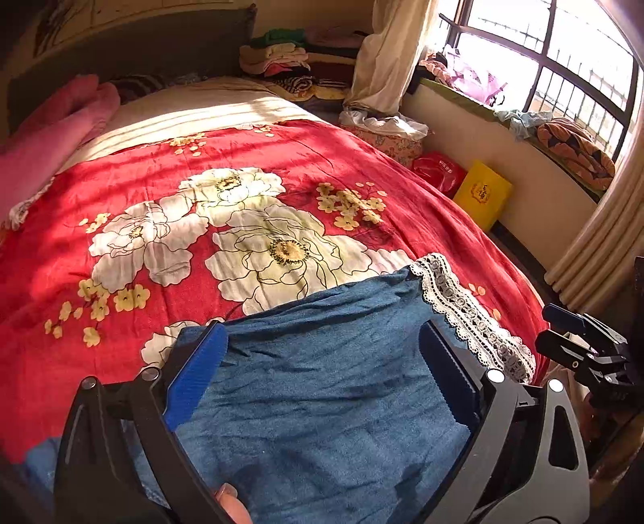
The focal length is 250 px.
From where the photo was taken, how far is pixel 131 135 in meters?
0.48

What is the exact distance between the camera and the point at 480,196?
3.750ft

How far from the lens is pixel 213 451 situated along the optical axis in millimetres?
116

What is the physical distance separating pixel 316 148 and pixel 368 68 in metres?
1.37

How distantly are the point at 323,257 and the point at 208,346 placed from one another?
7.53 inches

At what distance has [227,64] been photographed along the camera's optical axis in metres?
1.33

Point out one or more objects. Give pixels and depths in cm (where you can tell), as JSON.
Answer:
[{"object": "red flowered bedspread", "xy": [201, 161], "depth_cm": 38.5}, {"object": "white lace hem", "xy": [467, 315]}]

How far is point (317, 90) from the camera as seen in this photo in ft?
4.35

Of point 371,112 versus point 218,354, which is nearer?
point 218,354

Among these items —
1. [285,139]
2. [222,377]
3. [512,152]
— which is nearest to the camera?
[222,377]

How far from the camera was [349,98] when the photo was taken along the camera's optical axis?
1.40 metres

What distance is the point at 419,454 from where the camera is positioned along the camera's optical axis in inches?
5.41

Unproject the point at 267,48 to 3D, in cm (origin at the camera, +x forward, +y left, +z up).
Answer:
(113.7, 34.6, 132.8)

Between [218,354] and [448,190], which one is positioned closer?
[218,354]

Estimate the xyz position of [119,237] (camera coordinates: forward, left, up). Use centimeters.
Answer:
(22.8, 24.7, 2.4)

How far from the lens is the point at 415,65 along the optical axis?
1205mm

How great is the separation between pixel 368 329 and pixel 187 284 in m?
0.17

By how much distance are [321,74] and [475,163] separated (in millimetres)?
1121
